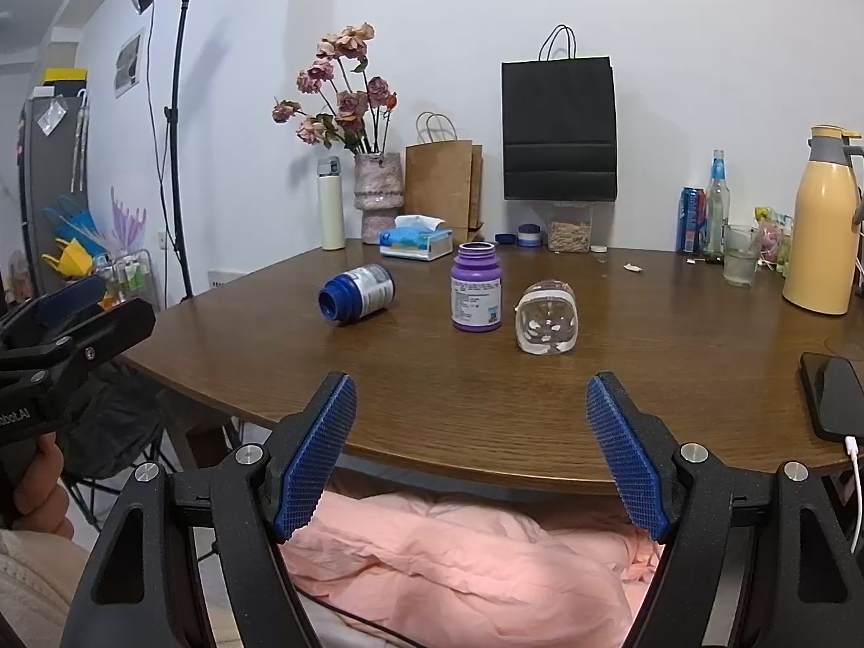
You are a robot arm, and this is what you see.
1. Planning a pinch grasp: is the blue bottle @ (356, 300) narrower than the 1.1 in finger gap?
No
2. Would the upright purple bottle @ (475, 288) make it through a 4 in-wide passage?
Yes
3. What is the longest dimension of the upright purple bottle @ (475, 288)? I need it in inches. Roughly is fine. Number only.
4
